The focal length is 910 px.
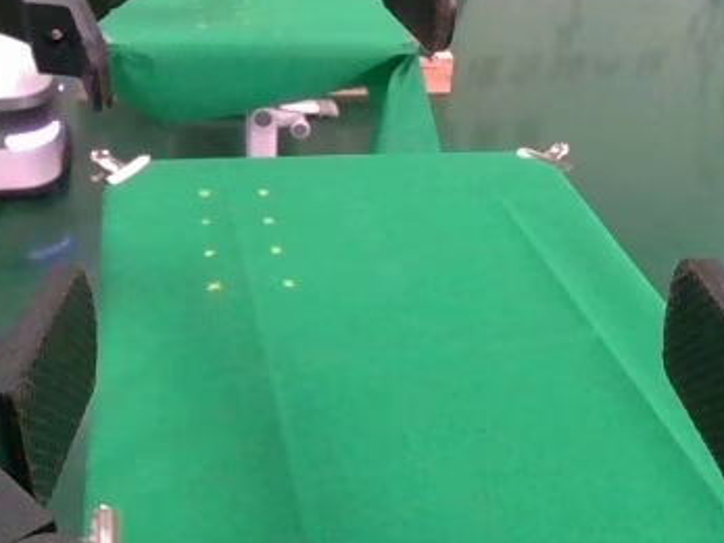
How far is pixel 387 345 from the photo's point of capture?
798 millimetres

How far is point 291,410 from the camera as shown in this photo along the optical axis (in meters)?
0.733

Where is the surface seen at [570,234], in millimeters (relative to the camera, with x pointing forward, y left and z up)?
(941, -212, 38)

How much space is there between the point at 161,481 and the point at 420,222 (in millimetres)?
409

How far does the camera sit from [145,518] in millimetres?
645

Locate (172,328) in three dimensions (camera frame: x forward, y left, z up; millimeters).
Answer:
(814, 171, -51)

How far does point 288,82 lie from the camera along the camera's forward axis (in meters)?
1.441

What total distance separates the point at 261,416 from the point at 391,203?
0.340 m

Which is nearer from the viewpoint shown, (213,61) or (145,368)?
(145,368)

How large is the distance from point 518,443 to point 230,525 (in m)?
0.228

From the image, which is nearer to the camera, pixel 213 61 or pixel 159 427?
pixel 159 427

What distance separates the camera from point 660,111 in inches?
90.52

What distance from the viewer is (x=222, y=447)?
699 mm

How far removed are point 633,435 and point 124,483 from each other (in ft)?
1.278

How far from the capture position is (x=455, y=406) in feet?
2.428

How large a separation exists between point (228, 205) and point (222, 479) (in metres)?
0.379

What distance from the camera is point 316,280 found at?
0.870 metres

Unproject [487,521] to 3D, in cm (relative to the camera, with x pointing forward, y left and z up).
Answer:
(65.1, -8.7, -17.5)

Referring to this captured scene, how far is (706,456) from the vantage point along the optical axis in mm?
702

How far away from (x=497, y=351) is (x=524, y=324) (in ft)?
0.158
